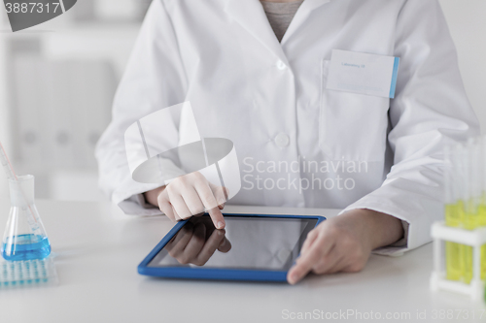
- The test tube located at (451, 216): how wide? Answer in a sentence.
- Width-wise, the test tube located at (451, 216) comes in at 0.6 inches.
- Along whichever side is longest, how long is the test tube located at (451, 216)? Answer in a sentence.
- Measured end to end, the test tube located at (451, 216) is approximately 6.1 inches.
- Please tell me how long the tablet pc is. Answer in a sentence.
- A ruler laid along the tablet pc would read about 10.0 inches.
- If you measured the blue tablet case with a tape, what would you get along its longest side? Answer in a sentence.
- Tip to tip, the blue tablet case measures about 9.4 inches.
